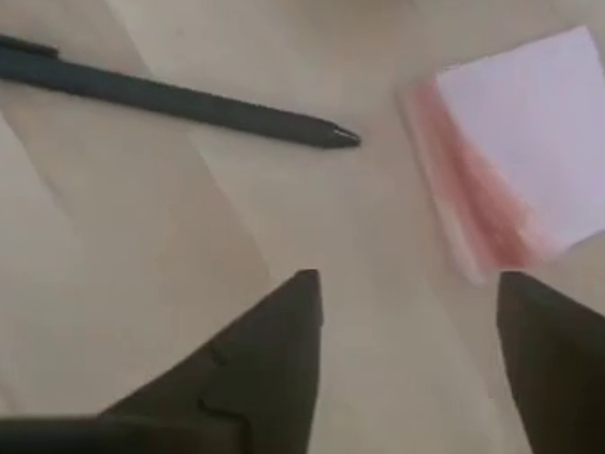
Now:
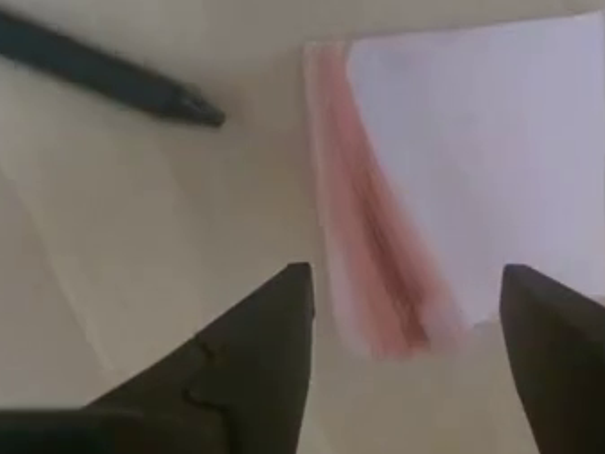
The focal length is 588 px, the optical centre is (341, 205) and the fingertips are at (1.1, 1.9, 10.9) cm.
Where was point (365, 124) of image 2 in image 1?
[457, 124]
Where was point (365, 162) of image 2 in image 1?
[458, 149]
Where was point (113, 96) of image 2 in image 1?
[292, 138]
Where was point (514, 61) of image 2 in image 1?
[539, 67]
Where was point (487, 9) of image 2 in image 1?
[513, 37]
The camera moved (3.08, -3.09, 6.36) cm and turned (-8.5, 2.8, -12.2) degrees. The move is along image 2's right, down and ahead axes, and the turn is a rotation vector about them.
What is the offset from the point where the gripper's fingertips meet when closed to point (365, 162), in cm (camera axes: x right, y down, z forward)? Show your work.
Match in image 1: (458, 149)
Lens distortion: small
Without the rotation = (458, 149) rotated by (8.5, -2.8, 12.2) degrees = (449, 84)
Disparity in x = 449 - 365 = 84 px
Pixels from centre = 449 - 341 = 108 px
Depth = (focal length * move right - pixels from centre * move ahead) / disparity = (588 * 3.08 - 108 * 6.36) / 84 = (1811.04 - 686.88) / 84 = 1124.16 / 84 = 13.4 cm
Right of the camera = (x - centre x) * depth / focal length = (365 - 341) * 13.4 / 588 = 0.5 cm
Down from the camera = (y - centre y) * depth / focal length = (162 - 205) * 13.4 / 588 = -1.0 cm
From the fingertips = (right, down, depth) - fingertips = (0.5, -1.0, 13.4) - (1.1, 1.9, 10.9) = (-0.6, -2.9, 2.5) cm
Is that point where the fingertips would close? no
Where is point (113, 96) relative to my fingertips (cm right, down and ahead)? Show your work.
Match in image 1: (292, 138)
Lens distortion: small
Without the rotation = (292, 138) rotated by (8.5, -2.8, 12.2) degrees = (287, 35)
Disparity in x = 287 - 113 = 174 px
Pixels from centre = 287 - 341 = -54 px
Depth = (focal length * move right - pixels from centre * move ahead) / disparity = (588 * 3.08 - (-54) * 6.36) / 174 = (1811.04 - (-343.44)) / 174 = 2154.48 / 174 = 12.4 cm
Right of the camera = (x - centre x) * depth / focal length = (113 - 341) * 12.4 / 588 = -4.8 cm
Down from the camera = (y - centre y) * depth / focal length = (96 - 205) * 12.4 / 588 = -2.3 cm
From the fingertips = (right, down, depth) - fingertips = (-4.8, -2.3, 12.4) - (1.1, 1.9, 10.9) = (-5.9, -4.2, 1.5) cm
Is that point where the fingertips would close? no
